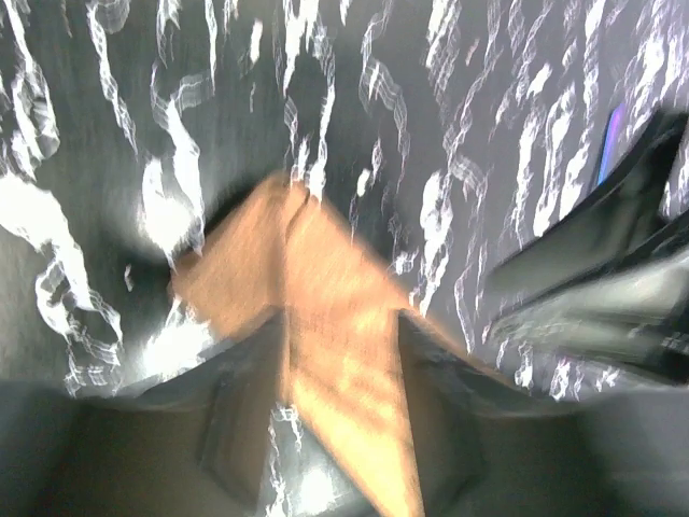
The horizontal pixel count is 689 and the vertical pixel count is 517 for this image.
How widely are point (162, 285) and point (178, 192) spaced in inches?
1.69

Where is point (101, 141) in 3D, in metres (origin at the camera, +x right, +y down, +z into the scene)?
(-0.099, -0.049, 0.169)

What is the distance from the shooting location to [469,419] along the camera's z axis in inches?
2.56

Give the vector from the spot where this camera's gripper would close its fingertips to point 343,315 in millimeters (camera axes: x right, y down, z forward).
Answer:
(1, 8, 71)

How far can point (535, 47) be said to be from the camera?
1.064 feet

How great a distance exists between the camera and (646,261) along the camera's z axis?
161mm

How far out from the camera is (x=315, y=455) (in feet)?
0.814

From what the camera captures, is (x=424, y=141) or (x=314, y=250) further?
(x=424, y=141)

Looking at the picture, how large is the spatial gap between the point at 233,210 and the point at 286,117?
0.055 metres

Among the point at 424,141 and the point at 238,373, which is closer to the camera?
the point at 238,373

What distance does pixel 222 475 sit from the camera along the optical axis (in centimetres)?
7.8

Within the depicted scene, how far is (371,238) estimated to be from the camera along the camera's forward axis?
253mm

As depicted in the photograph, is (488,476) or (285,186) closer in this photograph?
(488,476)

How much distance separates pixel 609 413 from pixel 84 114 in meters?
0.194

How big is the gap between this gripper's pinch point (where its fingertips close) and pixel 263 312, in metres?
0.060

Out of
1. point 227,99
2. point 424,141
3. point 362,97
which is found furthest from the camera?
point 424,141

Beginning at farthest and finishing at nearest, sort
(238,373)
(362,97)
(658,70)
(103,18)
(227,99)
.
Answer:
(658,70), (362,97), (227,99), (103,18), (238,373)

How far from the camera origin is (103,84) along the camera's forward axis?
0.548ft

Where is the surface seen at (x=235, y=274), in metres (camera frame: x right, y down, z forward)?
(-0.049, 0.005, 0.186)

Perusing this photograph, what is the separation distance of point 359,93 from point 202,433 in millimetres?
212

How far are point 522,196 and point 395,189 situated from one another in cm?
13.5

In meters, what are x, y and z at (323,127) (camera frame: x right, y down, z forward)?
(-0.012, -0.073, 0.226)

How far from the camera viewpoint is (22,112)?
0.154m

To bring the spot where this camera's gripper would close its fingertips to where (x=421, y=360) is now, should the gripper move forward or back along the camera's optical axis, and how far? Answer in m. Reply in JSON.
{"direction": "back", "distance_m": 0.046}

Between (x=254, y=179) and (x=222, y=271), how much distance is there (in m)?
0.052

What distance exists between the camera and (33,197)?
159 mm

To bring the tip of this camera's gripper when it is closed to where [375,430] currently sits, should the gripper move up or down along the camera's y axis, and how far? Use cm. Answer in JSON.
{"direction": "down", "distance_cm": 7.8}
